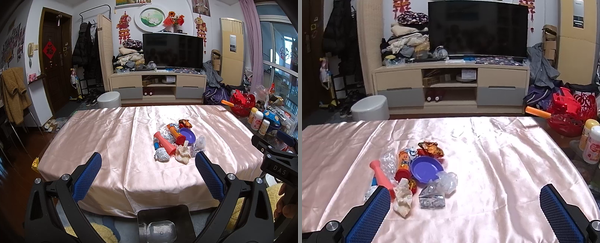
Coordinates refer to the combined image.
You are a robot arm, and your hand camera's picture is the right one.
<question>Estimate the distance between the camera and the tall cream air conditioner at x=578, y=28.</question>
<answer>The camera is 1.38 meters from the tall cream air conditioner at x=578, y=28.</answer>
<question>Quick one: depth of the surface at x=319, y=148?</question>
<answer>Depth: 0.53 meters.</answer>
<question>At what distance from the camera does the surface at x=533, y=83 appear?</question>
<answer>Somewhere near 1.63 meters.</answer>
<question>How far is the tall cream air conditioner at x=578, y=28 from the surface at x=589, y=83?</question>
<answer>~0.59 meters</answer>
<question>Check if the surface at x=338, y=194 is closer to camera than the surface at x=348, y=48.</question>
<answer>Yes</answer>
